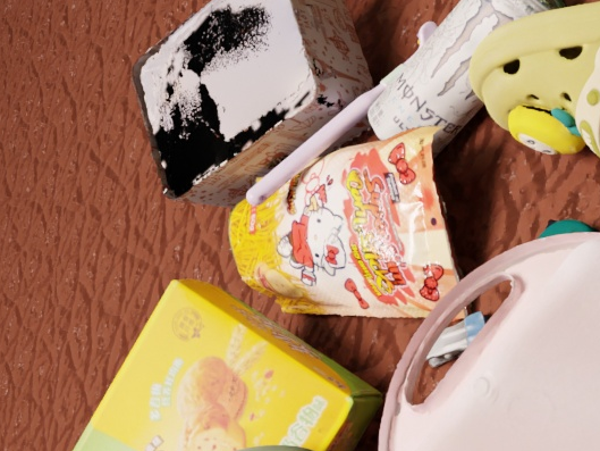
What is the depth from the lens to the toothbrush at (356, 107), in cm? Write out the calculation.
Edge pixels: (249, 204), (437, 27)
True size parallel to the image plane ≈ 18.4 cm
Size in the image = √((437 - 249)² + (204 - 27)²) = 258 px
Focal length ≈ 1040 px
Depth = focal length × true size / size in the image = 1040 × 18.4 / 258 = 74.2 cm
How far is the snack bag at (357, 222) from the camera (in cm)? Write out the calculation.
Edge pixels: (228, 225), (446, 225)
True size parallel to the image plane ≈ 15.5 cm
Size in the image = 446 - 228 = 218 px
Depth = focal length × true size / size in the image = 1040 × 15.5 / 218 = 73.9 cm
